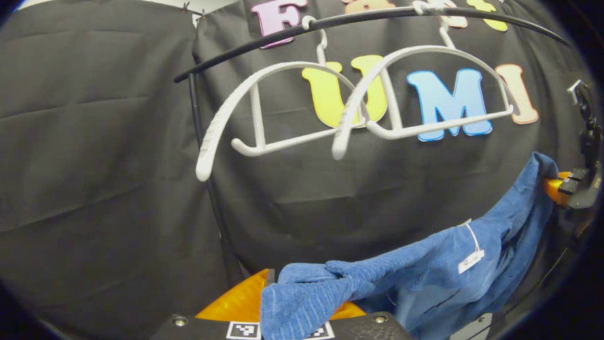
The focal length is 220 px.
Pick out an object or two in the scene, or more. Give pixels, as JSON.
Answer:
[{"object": "blue ribbed garment", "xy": [429, 270]}]

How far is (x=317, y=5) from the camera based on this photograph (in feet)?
2.395

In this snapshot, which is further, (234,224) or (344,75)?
(234,224)

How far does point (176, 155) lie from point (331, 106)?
653 mm

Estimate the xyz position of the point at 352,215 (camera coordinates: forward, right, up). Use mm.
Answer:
(769, 187, -189)

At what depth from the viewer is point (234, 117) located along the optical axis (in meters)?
0.850

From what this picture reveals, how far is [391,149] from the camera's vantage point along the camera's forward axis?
0.726 m

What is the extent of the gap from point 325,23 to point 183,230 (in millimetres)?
887

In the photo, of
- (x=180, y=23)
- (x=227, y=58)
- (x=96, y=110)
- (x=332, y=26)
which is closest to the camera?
(x=332, y=26)

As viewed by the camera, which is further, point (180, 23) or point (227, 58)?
point (180, 23)

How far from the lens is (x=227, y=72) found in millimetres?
858

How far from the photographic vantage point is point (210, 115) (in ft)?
2.896

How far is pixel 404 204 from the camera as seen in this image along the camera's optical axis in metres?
0.728

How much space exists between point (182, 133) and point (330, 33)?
809 millimetres

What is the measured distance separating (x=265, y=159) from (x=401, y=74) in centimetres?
66.5

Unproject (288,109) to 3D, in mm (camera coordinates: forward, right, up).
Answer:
(801, -49, 264)

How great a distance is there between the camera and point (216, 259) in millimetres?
838

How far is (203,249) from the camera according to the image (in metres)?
0.803
